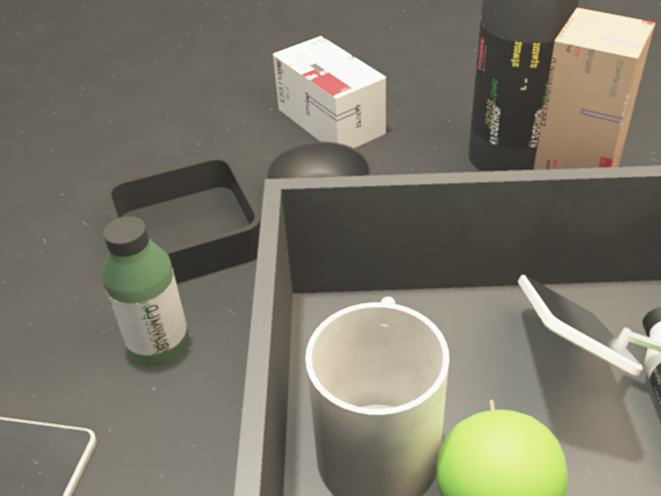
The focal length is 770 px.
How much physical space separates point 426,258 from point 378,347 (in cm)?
13.8

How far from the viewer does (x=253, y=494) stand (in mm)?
407

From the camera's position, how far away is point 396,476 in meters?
0.494

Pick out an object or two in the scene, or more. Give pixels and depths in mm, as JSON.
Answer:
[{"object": "box", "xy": [330, 93], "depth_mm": 793}, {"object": "phone", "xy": [577, 326], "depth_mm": 510}, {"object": "mug", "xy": [378, 376], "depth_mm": 558}]

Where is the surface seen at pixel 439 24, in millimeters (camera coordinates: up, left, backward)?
(309, -150, -1054)

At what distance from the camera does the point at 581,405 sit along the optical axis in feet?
1.892

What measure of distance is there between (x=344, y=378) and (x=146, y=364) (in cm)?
17.7

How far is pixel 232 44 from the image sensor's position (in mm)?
1032

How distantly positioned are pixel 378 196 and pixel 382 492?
0.740 ft

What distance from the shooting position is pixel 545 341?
625 millimetres

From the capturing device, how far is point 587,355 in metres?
0.612

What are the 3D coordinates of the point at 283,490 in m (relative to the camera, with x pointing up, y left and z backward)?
(-0.169, 0.033, -0.537)

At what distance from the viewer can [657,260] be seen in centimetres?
65.3

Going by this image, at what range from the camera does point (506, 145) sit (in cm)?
76.3

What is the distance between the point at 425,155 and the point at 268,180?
272 millimetres
